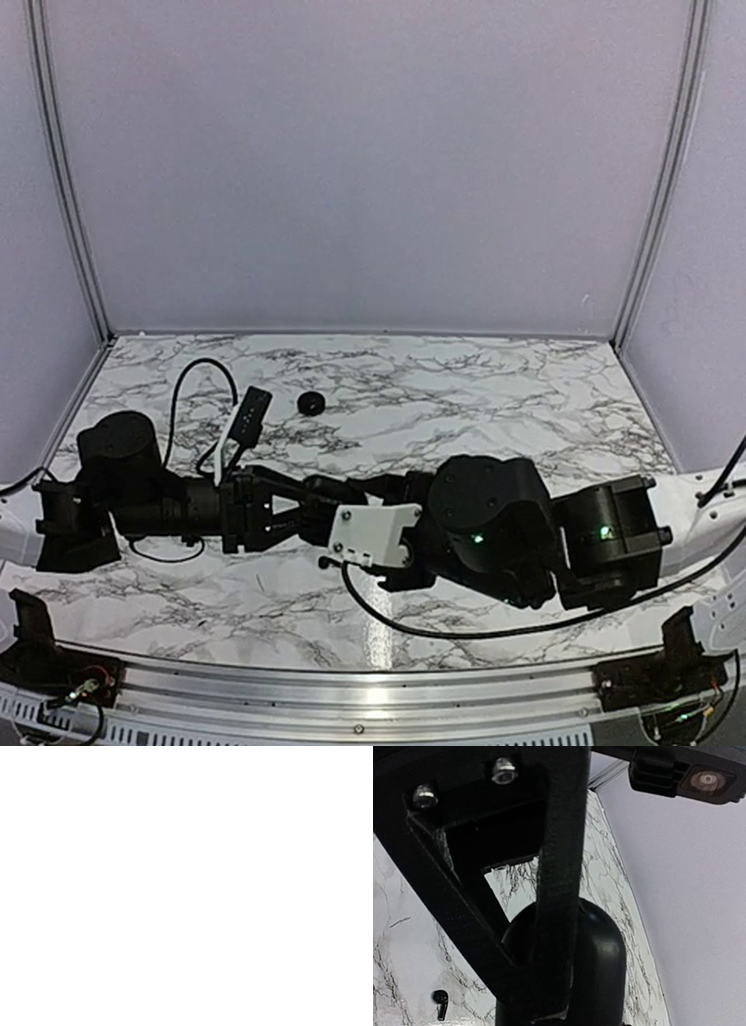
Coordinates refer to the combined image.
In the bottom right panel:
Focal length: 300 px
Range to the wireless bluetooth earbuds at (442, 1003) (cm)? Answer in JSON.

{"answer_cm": 28.3}

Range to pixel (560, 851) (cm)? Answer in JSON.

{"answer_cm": 7.0}

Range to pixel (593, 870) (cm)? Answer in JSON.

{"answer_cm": 64.5}

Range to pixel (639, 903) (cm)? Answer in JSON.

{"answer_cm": 77.5}

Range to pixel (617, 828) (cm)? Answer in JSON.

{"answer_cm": 84.3}

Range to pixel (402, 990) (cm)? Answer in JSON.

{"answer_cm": 25.9}

